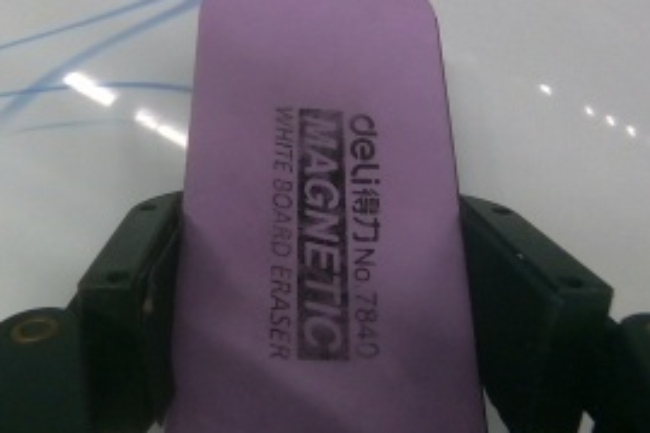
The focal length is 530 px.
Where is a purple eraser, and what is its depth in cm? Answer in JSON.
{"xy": [327, 407], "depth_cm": 7.4}
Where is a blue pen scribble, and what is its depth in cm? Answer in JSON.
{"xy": [177, 1], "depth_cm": 14.5}
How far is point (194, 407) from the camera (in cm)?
7.5
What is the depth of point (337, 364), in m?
0.076
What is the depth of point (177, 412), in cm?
7.5
